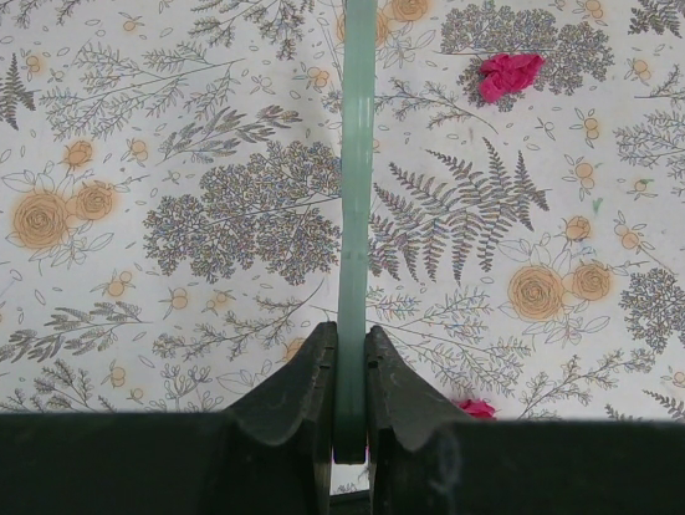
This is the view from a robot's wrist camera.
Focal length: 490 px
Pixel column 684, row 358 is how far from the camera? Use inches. 13.0 in
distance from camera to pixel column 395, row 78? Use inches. 14.5 in
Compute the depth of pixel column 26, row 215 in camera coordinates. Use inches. 14.2 in
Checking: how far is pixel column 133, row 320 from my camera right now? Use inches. 13.7 in
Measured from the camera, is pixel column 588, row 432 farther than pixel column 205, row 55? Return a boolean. false
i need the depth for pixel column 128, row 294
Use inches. 13.8 in
